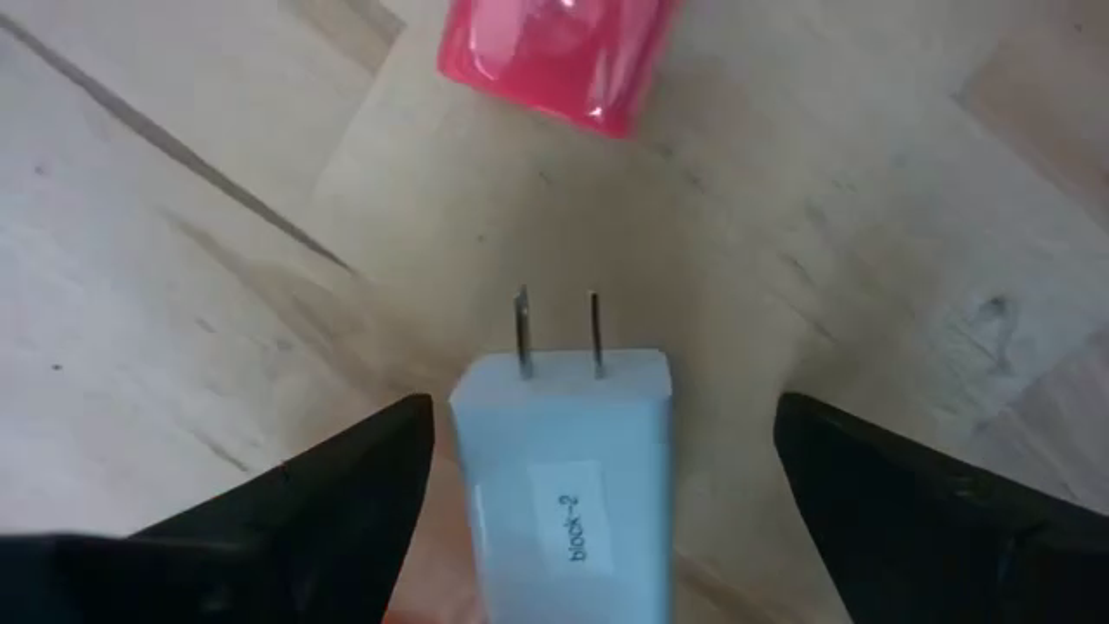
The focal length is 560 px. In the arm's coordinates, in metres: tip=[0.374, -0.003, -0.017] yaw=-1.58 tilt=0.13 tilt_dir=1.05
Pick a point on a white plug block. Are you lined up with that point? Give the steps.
White plug block: at (564, 460)
Where the gripper would land: (611, 414)
Gap right in the picture ~ -0.006 m
Gap up in the picture ~ 0.005 m (measured in the arm's xy plane; from this camera angle, the point appears below the landing spot)
Picture right, in the arm's axes = (cos(yaw), sin(yaw)) = (cos(-1.58), sin(-1.58)) = (-0.009, -1.000)
Picture up, in the arm's axes = (-sin(yaw), cos(yaw)) = (1.000, -0.009)
Move = gap right * picture right + gap up * picture up = -0.006 * (-0.009, -1.000) + 0.005 * (1.000, -0.009) = (0.005, 0.006) m
Target = tip + move = (0.374, -0.003) + (0.005, 0.006) = (0.379, 0.003) m
Distance to move = sqrt(0.005**2 + 0.006**2) = 0.008 m
Lined up (within 0.02 m)? 0.008 < 0.02, so yes
